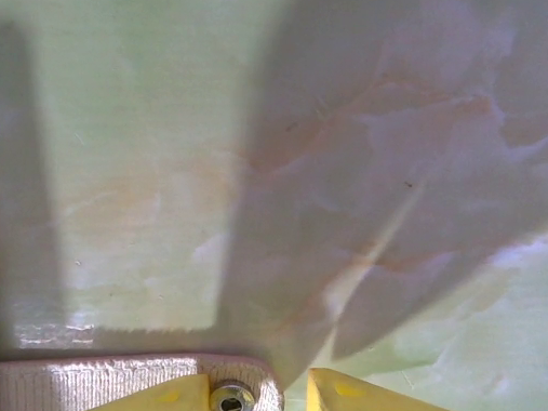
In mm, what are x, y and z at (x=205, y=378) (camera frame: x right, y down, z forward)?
(-14, 36, 85)

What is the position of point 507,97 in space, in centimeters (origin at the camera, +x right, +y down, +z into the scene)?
(4.7, -2.2, 8.8)

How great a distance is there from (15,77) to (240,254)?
5.1 centimetres

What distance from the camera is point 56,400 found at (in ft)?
0.279

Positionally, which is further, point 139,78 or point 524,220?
point 524,220

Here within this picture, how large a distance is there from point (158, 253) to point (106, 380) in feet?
0.101

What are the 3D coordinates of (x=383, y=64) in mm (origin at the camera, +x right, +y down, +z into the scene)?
(20, -27, 82)

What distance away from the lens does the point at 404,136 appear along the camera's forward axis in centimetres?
8.6

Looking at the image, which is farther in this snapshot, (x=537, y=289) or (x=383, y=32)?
(x=537, y=289)

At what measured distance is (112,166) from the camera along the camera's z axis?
0.251 feet

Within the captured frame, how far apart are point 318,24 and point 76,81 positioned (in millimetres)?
44

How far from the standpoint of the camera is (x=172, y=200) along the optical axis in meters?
0.080

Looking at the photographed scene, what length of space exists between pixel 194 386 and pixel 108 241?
33 millimetres

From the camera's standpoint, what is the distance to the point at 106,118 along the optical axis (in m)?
0.074

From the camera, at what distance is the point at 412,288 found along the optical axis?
9.6 centimetres

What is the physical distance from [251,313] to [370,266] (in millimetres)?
28

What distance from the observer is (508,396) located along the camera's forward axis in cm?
11.0

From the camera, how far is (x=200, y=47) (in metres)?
0.075

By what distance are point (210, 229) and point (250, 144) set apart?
0.018m

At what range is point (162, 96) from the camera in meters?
0.075

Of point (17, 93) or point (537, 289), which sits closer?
point (17, 93)
